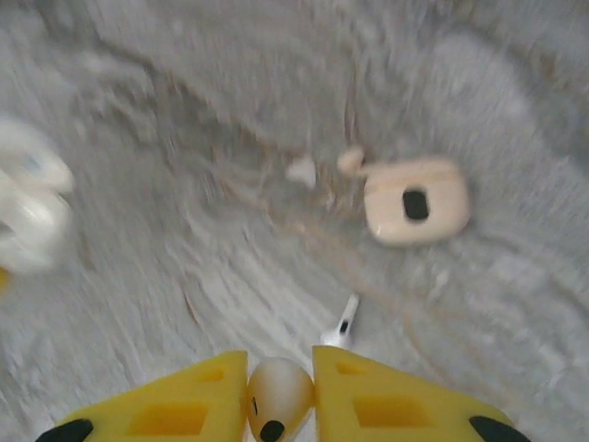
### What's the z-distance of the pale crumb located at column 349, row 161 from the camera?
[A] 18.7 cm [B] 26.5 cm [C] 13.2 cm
[B]

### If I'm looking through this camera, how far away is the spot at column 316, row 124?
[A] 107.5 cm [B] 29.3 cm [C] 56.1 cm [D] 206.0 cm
[B]

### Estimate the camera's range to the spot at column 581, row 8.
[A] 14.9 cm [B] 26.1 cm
[B]

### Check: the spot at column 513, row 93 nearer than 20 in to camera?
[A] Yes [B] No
[A]

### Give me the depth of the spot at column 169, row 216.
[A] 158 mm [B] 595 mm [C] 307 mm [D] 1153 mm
[C]

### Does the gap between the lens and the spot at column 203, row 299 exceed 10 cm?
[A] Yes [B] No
[A]

